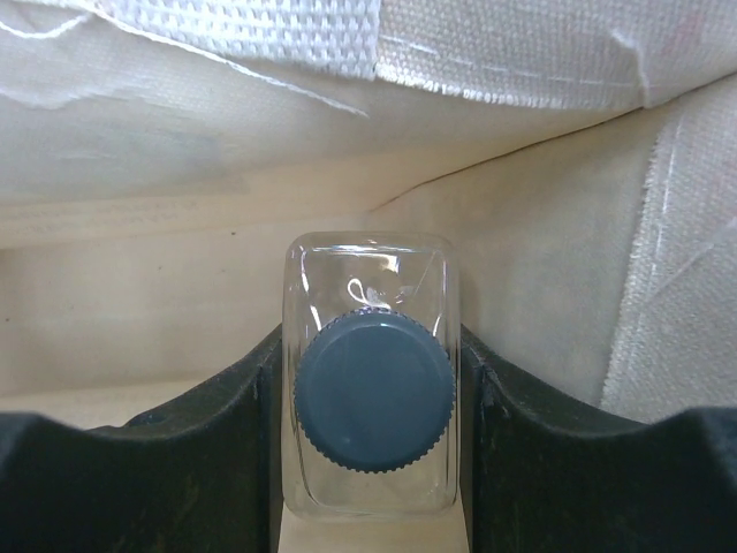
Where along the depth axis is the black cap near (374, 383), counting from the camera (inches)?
3.7 inches.
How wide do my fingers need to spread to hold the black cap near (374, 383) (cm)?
That'd be about 3.3 centimetres.
